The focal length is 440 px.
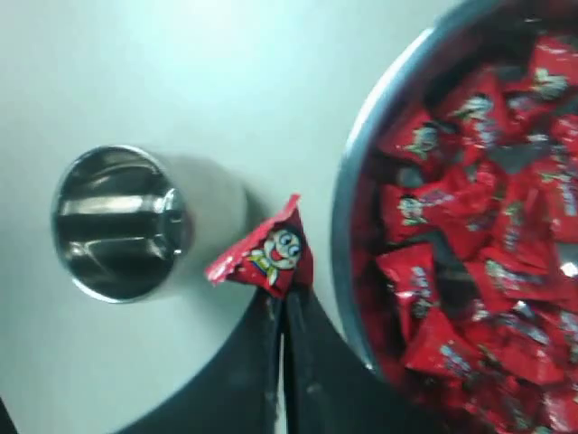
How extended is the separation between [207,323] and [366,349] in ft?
0.340

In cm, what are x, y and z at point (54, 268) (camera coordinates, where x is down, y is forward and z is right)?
(4.6, 29.2, -15.2)

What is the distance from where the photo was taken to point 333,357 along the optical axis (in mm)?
81

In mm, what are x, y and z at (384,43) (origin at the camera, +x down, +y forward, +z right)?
(-77, 225, 48)

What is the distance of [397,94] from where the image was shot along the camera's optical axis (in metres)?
0.187

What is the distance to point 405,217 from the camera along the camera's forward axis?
0.664ft

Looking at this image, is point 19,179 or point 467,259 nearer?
point 467,259

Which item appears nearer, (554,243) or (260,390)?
(260,390)

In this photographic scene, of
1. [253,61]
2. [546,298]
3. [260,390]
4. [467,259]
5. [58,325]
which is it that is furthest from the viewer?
[58,325]

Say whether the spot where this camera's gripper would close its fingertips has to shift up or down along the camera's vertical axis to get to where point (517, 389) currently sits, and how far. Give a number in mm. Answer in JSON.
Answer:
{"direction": "down", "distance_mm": 47}

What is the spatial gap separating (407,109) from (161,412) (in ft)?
0.532

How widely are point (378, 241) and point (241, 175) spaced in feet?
0.282

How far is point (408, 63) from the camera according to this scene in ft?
0.609

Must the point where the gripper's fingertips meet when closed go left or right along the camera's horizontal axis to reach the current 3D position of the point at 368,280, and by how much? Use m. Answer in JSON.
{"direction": "right", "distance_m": 0.037}

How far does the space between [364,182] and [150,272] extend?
0.357ft

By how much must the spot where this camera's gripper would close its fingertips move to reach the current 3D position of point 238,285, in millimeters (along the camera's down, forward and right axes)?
(17, 128, -27)

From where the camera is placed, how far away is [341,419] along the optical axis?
0.203 feet

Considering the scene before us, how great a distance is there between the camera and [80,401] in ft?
0.927

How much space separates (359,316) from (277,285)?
0.092m

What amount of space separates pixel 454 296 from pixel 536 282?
3.8 centimetres

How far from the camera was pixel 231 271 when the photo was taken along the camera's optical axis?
0.107m

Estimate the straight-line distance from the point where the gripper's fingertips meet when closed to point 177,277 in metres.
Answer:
0.074

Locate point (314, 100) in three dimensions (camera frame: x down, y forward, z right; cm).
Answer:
(-5.1, 23.6, 1.4)

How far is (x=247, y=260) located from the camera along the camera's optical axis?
108mm

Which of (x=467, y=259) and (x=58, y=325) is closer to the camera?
(x=467, y=259)

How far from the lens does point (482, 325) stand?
7.79 inches

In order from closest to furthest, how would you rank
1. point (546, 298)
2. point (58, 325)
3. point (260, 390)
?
1. point (260, 390)
2. point (546, 298)
3. point (58, 325)
